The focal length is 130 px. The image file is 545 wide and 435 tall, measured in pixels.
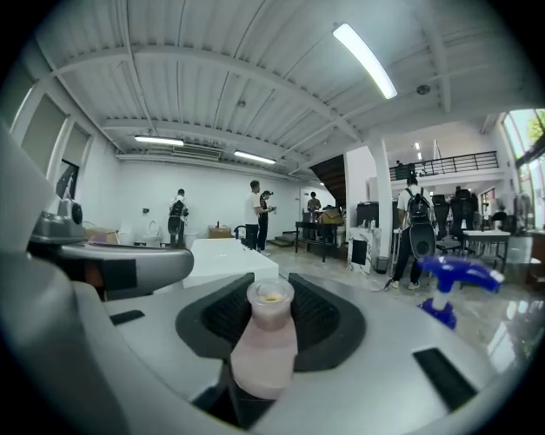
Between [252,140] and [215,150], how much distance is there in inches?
45.32

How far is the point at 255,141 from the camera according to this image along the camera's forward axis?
3100 mm

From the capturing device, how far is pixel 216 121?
2.332 m

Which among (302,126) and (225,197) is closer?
(302,126)

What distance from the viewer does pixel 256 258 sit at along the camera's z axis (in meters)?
1.342

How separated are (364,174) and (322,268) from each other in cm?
311.5

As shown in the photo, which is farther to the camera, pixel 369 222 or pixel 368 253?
pixel 369 222

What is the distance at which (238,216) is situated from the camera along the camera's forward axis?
14.847 ft

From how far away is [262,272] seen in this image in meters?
1.098

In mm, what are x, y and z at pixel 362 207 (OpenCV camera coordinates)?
(2144, -235, 2783)

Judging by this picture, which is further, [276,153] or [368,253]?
[276,153]

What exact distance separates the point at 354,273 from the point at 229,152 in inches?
168.55

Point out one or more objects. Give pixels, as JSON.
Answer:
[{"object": "bottle", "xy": [263, 345]}]

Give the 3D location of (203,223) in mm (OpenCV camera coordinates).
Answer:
(-2200, 207, 3922)

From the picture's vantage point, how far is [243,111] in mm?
2099

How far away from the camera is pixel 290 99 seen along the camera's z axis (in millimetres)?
1776

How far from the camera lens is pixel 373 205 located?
8.187 ft

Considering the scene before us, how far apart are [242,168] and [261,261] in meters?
3.795
